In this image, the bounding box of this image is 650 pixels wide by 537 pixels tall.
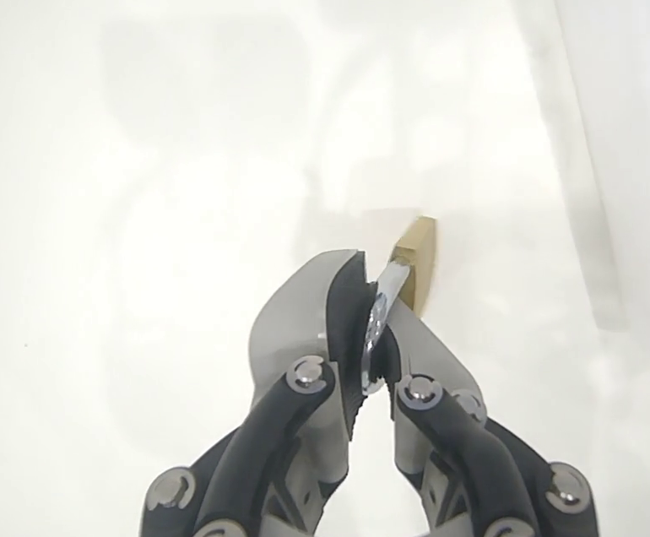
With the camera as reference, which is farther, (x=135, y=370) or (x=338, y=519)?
(x=338, y=519)

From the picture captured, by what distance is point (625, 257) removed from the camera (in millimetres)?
145

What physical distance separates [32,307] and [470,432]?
19.2 cm

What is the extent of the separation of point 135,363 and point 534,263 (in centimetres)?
18.3

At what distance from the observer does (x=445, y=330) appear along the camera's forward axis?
0.572 ft

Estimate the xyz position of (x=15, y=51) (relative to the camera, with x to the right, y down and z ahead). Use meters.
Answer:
(-0.109, -0.076, 0.145)

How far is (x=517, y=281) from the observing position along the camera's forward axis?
16.3 centimetres

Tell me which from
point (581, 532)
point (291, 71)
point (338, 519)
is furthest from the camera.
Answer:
point (338, 519)

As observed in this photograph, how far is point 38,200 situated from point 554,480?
194 millimetres

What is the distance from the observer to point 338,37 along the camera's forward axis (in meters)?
0.135

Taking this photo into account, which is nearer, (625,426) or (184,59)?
(184,59)

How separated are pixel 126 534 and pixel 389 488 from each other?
6.36 inches

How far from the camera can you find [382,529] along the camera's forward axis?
227mm

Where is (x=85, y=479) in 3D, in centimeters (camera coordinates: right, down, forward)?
(-13.2, 11.6, 22.6)

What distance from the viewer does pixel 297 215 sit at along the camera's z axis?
0.159 metres

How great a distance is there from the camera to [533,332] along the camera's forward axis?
0.562ft

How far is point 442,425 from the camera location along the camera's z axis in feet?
0.253
